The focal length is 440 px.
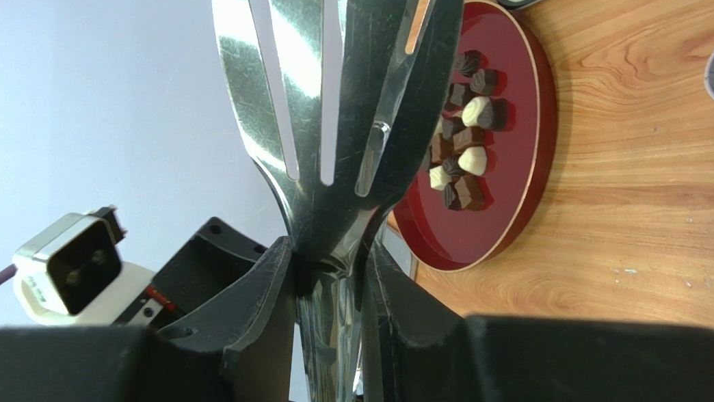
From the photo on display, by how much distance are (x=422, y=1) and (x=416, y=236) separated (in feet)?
1.704

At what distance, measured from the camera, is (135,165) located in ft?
2.302

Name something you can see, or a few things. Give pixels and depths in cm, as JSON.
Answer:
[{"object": "chocolate", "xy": [462, 143], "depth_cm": 49.3}, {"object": "deep red plate", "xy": [517, 163], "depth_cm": 43.5}]

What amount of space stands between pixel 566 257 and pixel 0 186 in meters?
0.756

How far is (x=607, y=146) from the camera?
1.144 ft

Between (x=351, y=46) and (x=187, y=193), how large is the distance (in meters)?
0.706

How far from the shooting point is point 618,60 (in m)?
0.343

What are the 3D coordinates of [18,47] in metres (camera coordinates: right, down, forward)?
(-0.510, -0.232, 0.624)

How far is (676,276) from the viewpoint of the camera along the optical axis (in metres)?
0.299

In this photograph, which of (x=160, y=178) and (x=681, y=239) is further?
(x=160, y=178)

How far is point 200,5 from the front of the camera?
731mm

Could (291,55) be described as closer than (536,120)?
Yes

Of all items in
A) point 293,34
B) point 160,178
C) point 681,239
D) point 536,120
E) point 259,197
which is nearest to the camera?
point 293,34

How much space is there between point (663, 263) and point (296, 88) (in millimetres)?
305

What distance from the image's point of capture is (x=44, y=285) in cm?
21.8

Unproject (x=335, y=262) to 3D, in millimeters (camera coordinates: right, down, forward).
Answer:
(-6, 17, 125)

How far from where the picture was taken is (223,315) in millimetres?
81

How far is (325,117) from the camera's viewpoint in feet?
0.343
